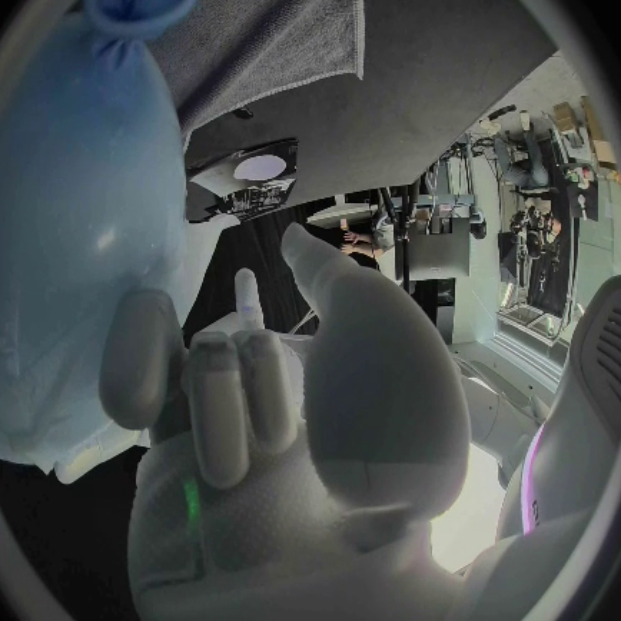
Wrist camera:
the point at (298, 103) distance from viewpoint: 149 mm
the point at (196, 139) to the point at (259, 139) straight line: 75 mm
the point at (196, 139) depth estimate: 149 mm
